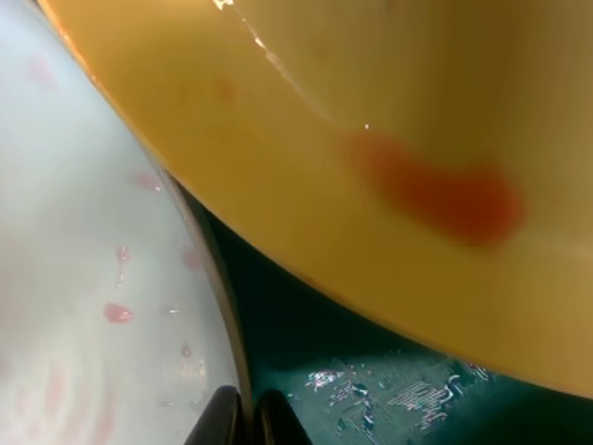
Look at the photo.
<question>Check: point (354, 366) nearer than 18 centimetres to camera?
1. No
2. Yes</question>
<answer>2</answer>
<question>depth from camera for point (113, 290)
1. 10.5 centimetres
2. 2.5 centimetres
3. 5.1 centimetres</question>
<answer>1</answer>
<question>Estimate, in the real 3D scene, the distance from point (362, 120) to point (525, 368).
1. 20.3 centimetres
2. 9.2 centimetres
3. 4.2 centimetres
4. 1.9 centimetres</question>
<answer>3</answer>
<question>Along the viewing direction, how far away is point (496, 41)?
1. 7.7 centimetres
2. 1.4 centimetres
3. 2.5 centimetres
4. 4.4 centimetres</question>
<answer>1</answer>
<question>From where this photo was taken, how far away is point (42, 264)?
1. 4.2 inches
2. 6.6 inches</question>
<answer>1</answer>
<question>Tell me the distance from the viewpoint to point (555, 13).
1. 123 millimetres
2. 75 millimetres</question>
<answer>2</answer>
